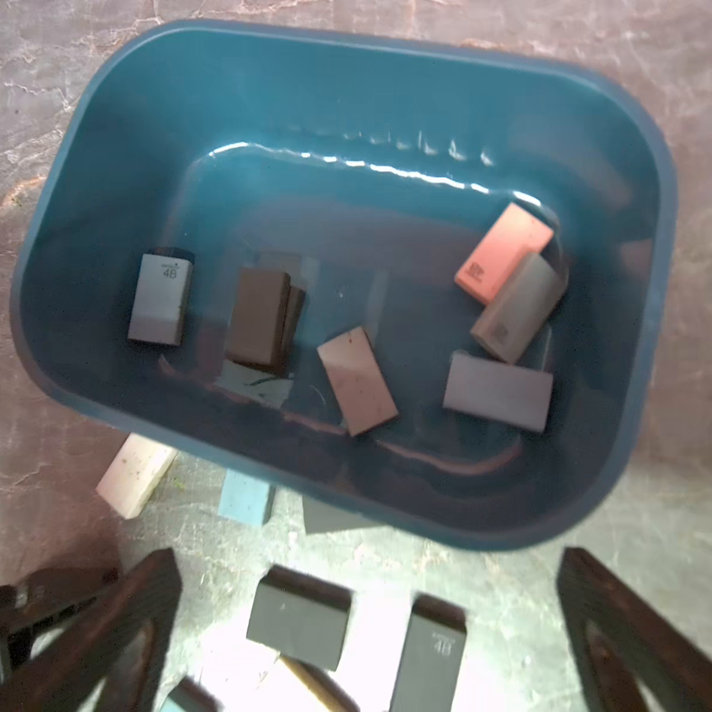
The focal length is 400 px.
the salmon eraser near (518,233) depth along approach from the fingertips ... 0.133 m.
gripper tip distance to the brown eraser near (253,349) ... 0.123 m.
shift to point the jaws at the salmon eraser near (518,233) ... Right: 0.071 m, up: 0.049 m.
the grey eraser near (499,391) lateral displacement from the jaws ... Right: 0.059 m.
